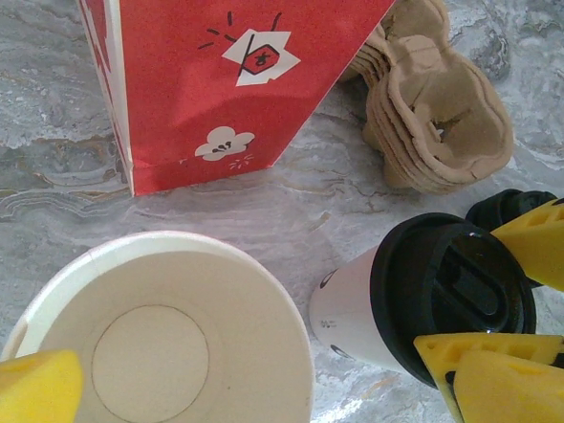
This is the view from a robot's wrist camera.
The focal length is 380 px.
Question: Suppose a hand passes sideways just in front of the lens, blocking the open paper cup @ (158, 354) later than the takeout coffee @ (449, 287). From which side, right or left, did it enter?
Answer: right

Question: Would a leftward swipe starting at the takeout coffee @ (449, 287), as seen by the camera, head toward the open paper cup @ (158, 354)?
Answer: yes

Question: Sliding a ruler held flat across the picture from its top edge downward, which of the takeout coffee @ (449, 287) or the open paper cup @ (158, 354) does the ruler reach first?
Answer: the takeout coffee

